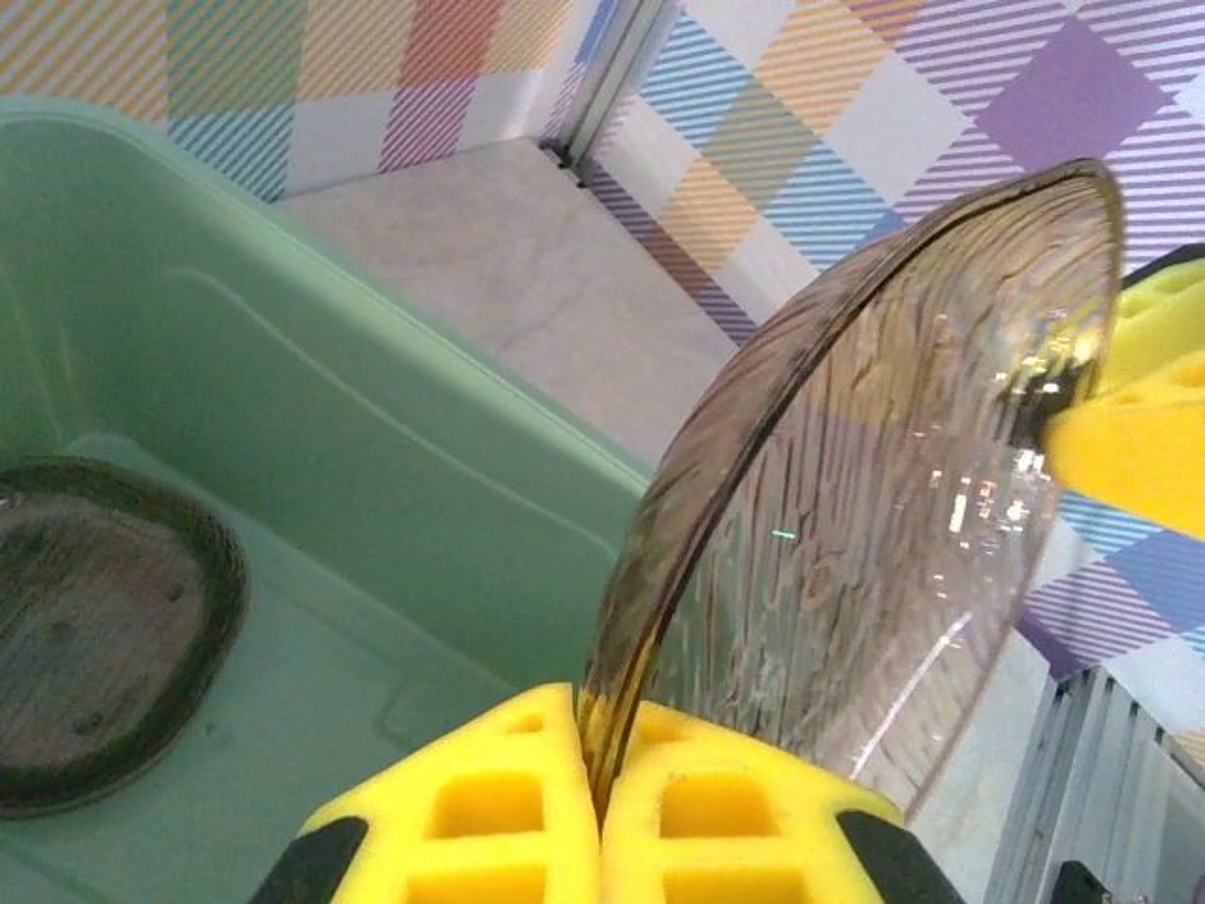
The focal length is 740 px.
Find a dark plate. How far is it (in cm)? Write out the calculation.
Pixel: (123, 579)
Opposite edges: (123, 469), (123, 784)
Span in the image = 784 - 469 = 315 px
Physical span: about 14.2 cm
Distance from the camera = focal length * physical span / span in the image = 740 * 14.2 / 315 = 33.4 cm
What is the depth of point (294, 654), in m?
0.389
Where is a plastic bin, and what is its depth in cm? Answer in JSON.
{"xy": [428, 516], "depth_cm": 35.5}
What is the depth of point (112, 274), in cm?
31.5
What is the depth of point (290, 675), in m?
0.382
